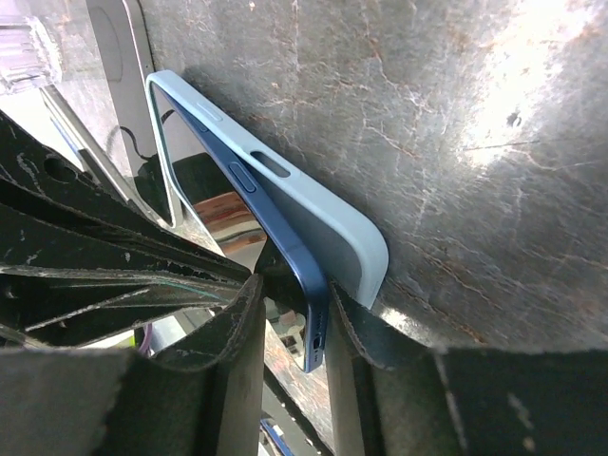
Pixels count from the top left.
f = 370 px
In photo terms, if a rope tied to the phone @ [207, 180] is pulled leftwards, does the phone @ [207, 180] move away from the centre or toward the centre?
Away from the centre.
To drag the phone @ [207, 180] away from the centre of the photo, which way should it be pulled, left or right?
Left.
